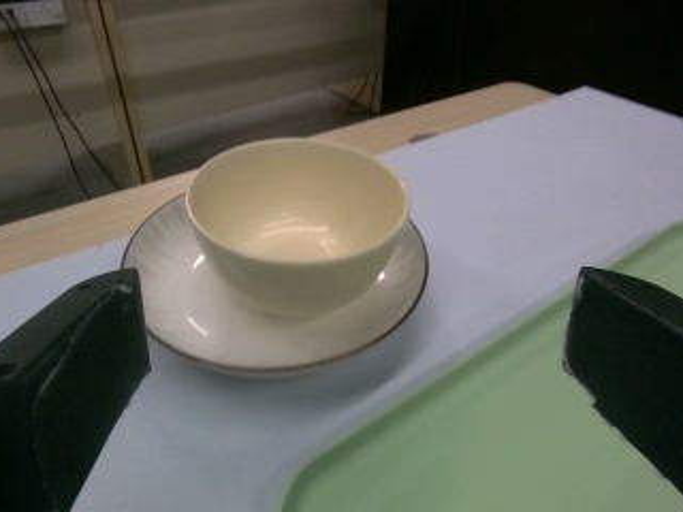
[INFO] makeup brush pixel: not in the image
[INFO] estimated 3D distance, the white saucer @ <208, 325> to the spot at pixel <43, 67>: 120.8 centimeters
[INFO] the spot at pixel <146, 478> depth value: 19.9 centimeters
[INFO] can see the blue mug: no
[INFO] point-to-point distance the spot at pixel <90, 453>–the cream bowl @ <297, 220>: 26.6 centimeters
